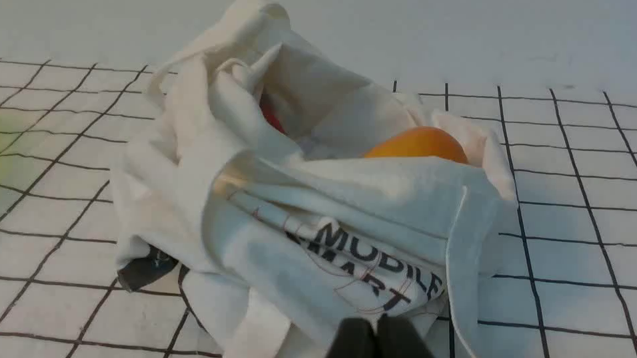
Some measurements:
- measured depth of the fruit at 418,144: 33.1 centimeters
- nearer of pixel 598,255 and pixel 360,247: pixel 360,247
- closer one (pixel 591,260, pixel 518,106): pixel 591,260
- measured depth of pixel 131,14: 57.1 centimeters
- pixel 352,116 depth estimate: 43.7 centimeters
- pixel 561,70 distance from lens: 58.2 centimeters
- point-to-point distance the fruit at 418,144–pixel 352,116: 11.4 centimeters
